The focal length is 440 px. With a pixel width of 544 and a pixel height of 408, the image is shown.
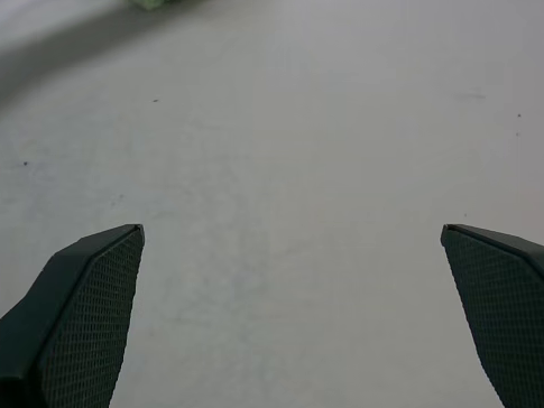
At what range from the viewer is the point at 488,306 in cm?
8.7

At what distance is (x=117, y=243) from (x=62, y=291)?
0.021 meters

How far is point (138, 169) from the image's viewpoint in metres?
0.236

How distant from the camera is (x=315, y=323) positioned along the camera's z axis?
18.0cm

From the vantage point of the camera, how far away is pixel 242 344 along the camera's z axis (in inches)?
6.94

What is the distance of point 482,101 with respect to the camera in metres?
0.261

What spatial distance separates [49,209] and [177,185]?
0.227 ft

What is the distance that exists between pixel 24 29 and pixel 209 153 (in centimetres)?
23.4

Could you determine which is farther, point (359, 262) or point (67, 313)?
point (359, 262)

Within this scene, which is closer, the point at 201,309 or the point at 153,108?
the point at 201,309

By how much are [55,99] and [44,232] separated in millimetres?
111

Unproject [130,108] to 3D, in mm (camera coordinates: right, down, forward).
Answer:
(-87, -59, 270)

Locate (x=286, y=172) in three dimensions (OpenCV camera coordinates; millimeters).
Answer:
(8, -17, 233)

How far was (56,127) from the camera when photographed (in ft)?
0.871

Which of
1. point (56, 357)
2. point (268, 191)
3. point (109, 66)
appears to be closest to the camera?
point (56, 357)

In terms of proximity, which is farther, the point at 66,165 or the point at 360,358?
the point at 66,165

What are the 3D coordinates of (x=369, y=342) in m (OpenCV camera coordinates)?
(0.037, 0.052, 0.171)

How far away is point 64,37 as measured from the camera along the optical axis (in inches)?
13.36

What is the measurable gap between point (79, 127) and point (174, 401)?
0.575 ft

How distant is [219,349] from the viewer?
0.576 feet

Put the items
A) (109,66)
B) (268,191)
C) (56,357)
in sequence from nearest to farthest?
(56,357) < (268,191) < (109,66)

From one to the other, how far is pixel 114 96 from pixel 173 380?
0.610 ft

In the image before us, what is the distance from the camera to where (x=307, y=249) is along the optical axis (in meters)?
0.203
